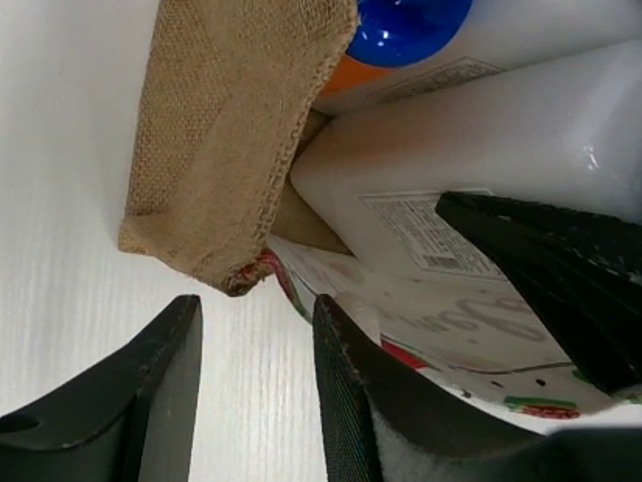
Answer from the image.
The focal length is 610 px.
How far ahead of the fingertips, along the gripper's axis, is the white bottle at <560, 131>?
[1] 62 mm
[2] 90 mm
[3] 42 mm
-> [3]
The white bottle at <560, 131> left of the gripper?
[1] Yes
[2] No
-> [2]
